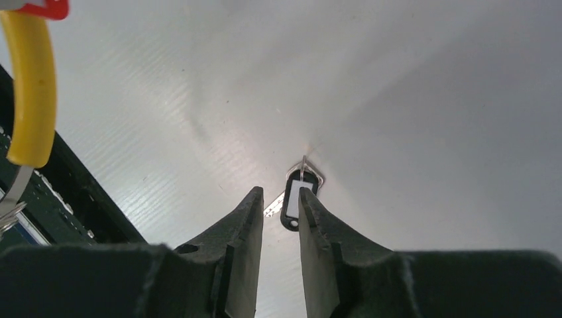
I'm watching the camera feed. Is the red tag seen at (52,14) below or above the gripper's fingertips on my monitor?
above
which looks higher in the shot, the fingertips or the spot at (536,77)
the spot at (536,77)
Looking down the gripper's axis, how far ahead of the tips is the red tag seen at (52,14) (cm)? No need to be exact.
4
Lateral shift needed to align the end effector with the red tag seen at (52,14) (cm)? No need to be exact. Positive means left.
9
